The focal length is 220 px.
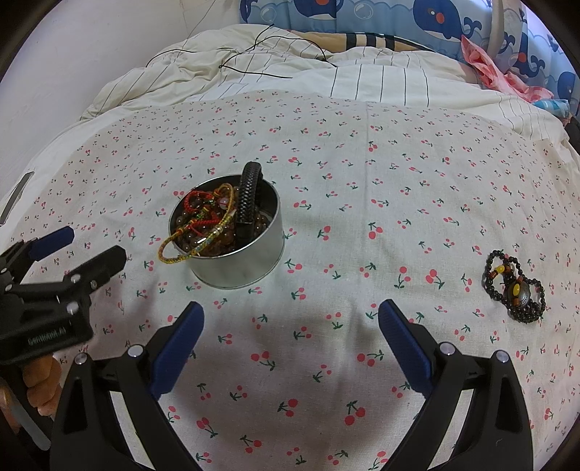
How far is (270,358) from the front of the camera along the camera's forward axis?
0.140m

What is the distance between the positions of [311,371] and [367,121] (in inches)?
12.95

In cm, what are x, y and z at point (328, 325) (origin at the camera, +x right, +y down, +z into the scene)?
(2.7, 5.8, 14.9)

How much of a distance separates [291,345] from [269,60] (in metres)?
0.766

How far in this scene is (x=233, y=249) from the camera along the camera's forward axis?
0.515ft

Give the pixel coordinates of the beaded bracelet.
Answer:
(515, 290)

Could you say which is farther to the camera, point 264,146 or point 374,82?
point 374,82

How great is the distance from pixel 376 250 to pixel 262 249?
0.093 metres

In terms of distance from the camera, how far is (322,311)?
0.508 ft

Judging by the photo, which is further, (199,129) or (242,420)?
(199,129)

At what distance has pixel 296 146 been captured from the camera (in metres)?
0.290

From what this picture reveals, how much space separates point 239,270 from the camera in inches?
6.58

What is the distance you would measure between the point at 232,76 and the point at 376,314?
0.746 metres

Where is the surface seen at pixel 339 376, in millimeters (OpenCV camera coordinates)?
(32, 89, 128)

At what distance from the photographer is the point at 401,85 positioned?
0.366 metres

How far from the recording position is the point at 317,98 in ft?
1.235

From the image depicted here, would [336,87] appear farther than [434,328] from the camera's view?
Yes

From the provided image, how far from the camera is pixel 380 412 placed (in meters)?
0.106

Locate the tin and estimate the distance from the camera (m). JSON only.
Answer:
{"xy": [239, 261], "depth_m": 0.159}
